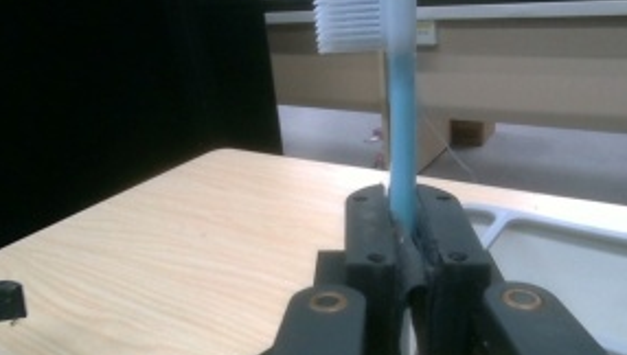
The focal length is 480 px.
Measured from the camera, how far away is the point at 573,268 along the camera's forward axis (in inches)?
8.50

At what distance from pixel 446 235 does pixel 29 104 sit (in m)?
1.39

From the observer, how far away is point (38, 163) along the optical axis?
1288 millimetres

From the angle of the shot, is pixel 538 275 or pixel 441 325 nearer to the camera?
pixel 441 325

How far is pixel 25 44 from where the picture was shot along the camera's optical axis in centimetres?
122.5

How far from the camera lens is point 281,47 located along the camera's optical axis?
79.68 inches

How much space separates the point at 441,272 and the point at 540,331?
0.02 metres

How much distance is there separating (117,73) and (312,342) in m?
1.51

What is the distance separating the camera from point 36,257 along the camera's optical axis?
49.2 cm

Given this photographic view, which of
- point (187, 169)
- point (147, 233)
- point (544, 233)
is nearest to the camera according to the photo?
point (544, 233)

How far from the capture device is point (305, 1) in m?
1.32

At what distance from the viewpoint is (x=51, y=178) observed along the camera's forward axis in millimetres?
1321

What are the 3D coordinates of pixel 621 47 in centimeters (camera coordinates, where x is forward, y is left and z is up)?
(133.6, -90.8, 38.6)

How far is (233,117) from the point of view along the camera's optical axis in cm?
162.9

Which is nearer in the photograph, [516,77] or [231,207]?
[231,207]

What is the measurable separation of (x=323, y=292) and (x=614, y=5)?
5.151 feet

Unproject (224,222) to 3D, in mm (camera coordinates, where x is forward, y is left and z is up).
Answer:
(509, 92, -48)
